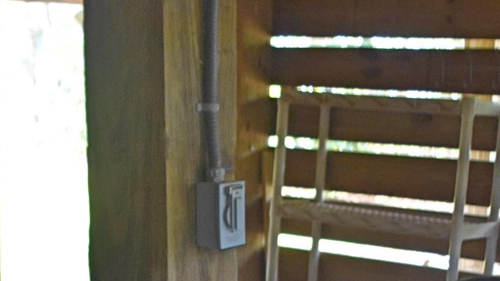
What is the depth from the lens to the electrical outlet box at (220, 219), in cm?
190.2
